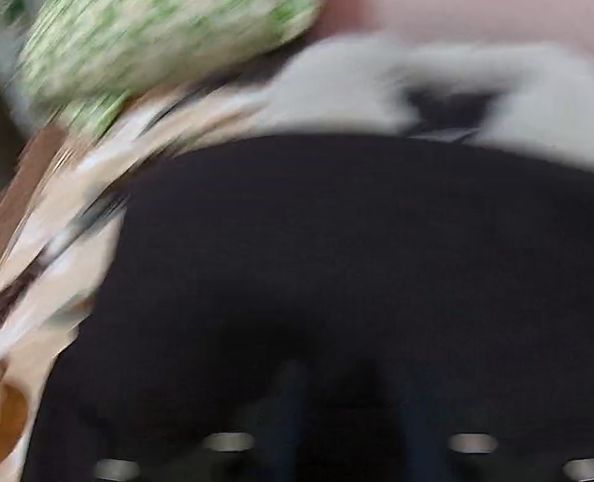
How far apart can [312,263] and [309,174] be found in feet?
0.160

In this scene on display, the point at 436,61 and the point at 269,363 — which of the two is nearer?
the point at 269,363

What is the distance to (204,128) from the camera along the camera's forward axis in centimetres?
42.8

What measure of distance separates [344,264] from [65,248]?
0.370 metres

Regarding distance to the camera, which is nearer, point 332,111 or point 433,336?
point 433,336

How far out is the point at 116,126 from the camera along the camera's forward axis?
1.662 feet

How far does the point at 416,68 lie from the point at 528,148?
0.158 m

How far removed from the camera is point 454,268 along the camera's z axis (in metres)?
0.140

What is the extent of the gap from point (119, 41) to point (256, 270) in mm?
417

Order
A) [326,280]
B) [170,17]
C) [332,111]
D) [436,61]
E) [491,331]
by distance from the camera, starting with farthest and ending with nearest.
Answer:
[170,17]
[436,61]
[332,111]
[326,280]
[491,331]

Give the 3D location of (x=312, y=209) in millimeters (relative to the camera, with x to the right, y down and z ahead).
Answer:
(7, -14, 167)

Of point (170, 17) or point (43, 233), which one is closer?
point (170, 17)

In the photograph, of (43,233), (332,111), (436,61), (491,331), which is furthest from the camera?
(43,233)

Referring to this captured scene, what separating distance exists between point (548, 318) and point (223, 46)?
0.405 meters

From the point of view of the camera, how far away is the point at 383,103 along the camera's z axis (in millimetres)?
304

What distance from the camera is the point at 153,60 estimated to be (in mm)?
415

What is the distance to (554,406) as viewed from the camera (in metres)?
0.101

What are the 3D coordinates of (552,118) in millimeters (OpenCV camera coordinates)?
(183, -95, 226)

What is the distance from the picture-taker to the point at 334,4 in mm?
405

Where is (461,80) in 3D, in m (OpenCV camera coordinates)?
(0.147, -0.153, 0.311)

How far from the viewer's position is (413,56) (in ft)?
1.099

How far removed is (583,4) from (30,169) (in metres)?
0.811

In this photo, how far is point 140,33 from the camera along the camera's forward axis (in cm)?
38.4
